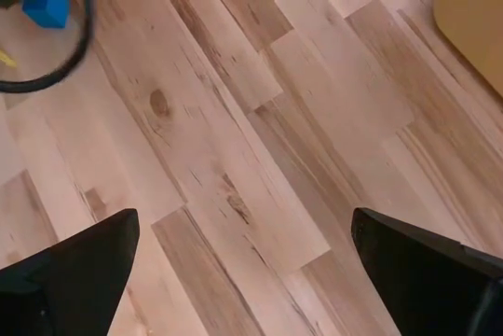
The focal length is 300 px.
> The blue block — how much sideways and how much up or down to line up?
19.4 cm to the left; 9.3 cm up
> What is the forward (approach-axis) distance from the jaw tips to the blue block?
25.8 cm
